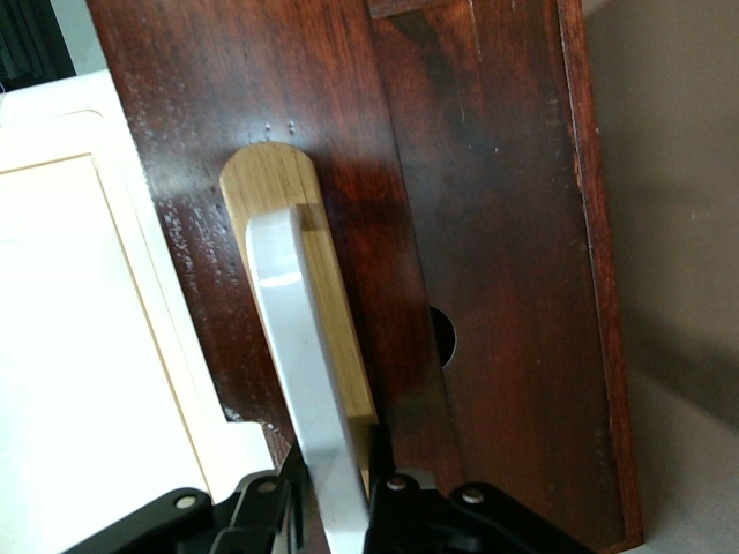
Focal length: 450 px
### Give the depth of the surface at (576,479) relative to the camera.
266 millimeters

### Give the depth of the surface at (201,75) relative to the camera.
128 millimeters

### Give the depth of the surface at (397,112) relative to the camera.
217 millimeters

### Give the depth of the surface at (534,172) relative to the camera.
227 millimeters

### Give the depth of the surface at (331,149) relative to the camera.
135 millimeters

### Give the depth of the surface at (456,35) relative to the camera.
210 millimeters

